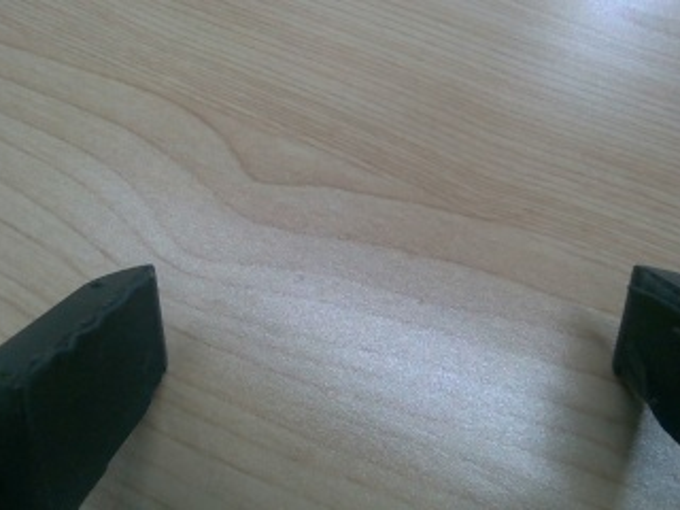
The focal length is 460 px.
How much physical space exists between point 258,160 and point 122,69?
2.16 inches

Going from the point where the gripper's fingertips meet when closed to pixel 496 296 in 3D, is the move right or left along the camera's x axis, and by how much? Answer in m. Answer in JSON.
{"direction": "right", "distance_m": 0.024}

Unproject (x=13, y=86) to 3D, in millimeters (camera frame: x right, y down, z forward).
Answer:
(-94, -49, 134)

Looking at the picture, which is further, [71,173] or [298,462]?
[71,173]

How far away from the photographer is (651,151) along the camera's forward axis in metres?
0.12

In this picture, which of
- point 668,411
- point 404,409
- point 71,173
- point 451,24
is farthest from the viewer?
point 451,24

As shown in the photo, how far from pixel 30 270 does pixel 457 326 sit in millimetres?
98

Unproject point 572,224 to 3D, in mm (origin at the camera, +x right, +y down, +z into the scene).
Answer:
(57, -7, 111)

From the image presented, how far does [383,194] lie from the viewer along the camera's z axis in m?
0.12

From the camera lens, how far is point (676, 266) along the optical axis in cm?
10.6

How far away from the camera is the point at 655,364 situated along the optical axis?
74 millimetres

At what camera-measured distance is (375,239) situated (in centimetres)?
11.0

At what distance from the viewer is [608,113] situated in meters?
0.13

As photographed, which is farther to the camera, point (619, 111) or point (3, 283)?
point (619, 111)

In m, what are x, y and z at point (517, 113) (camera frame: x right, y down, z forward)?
(0.049, -0.039, 0.126)

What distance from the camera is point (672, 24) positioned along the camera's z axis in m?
0.14

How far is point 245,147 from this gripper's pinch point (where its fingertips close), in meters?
0.05

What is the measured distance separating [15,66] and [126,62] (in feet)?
0.11

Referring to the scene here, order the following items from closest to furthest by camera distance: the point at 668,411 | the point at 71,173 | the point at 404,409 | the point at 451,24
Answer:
the point at 668,411
the point at 404,409
the point at 71,173
the point at 451,24

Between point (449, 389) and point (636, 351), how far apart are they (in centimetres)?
3.5

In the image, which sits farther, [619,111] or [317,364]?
[619,111]

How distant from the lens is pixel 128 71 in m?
0.14

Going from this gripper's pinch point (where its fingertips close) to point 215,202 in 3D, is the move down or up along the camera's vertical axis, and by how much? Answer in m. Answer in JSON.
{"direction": "up", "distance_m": 0.019}

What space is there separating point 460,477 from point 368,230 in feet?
0.18

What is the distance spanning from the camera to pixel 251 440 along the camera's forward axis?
90mm

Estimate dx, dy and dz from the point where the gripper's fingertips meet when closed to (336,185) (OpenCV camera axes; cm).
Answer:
(-1.1, -2.4, 0.4)

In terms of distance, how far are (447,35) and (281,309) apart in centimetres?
9.9
